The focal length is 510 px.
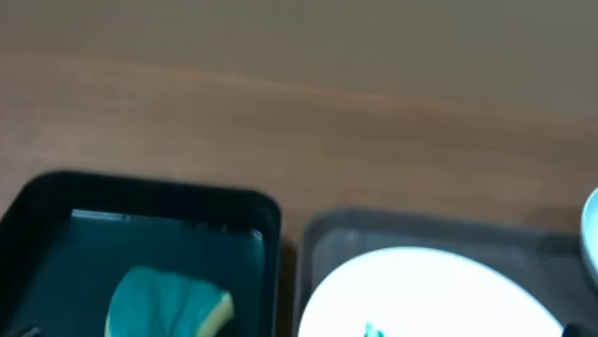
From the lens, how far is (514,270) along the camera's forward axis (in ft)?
1.32

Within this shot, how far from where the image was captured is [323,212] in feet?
1.34

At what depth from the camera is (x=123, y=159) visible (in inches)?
17.98

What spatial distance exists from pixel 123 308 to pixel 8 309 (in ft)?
0.28

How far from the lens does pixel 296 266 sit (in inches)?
14.17

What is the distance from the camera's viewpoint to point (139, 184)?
14.85 inches

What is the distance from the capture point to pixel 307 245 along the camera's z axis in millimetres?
387

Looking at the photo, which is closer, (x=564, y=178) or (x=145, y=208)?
(x=145, y=208)

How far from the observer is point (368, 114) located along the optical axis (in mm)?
568

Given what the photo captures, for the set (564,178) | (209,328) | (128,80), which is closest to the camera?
(209,328)

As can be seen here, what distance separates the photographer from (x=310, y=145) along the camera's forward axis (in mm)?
509

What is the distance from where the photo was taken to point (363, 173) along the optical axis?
1.590 feet

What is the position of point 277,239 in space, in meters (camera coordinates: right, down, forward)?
(-0.015, 0.050, 0.359)

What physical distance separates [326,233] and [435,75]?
283mm

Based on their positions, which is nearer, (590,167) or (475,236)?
(475,236)

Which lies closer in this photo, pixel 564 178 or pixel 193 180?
pixel 193 180

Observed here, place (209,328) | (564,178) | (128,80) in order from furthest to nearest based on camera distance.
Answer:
(128,80)
(564,178)
(209,328)

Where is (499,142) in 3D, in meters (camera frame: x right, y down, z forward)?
(0.222, -0.028, 0.557)

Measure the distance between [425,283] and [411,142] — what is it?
20.4 centimetres

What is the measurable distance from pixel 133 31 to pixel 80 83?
8.2 cm

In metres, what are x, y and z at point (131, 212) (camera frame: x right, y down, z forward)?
(-0.130, 0.034, 0.392)

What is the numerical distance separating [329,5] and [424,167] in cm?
20.2

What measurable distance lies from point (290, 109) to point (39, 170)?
0.26 metres
